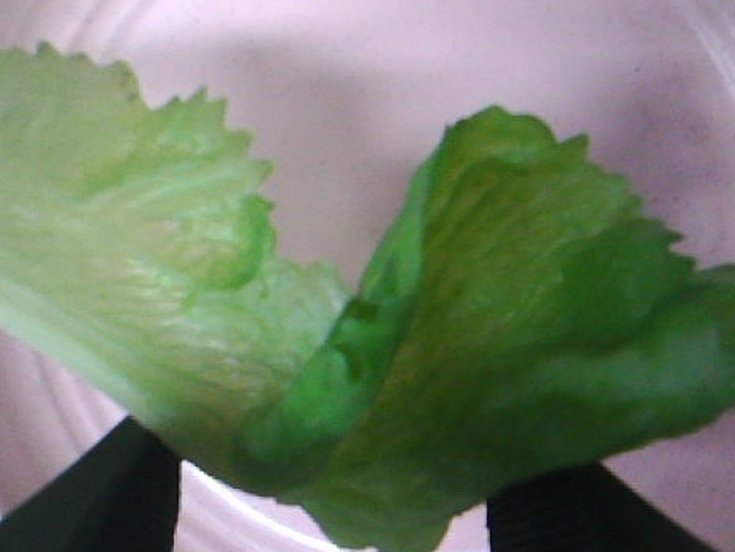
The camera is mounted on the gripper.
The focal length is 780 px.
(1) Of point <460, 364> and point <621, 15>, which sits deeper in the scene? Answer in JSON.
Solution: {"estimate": "point <621, 15>"}
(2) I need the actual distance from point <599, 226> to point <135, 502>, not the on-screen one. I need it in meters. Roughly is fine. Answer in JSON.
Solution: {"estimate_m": 0.07}
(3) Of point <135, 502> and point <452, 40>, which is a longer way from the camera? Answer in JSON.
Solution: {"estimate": "point <452, 40>"}
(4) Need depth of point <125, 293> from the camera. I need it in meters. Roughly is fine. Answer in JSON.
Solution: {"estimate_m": 0.11}
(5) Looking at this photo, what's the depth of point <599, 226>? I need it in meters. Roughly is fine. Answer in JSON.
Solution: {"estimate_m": 0.11}
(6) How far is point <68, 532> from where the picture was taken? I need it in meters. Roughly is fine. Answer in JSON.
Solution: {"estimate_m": 0.08}
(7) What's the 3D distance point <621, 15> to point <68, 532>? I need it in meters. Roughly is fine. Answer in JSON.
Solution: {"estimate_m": 0.14}
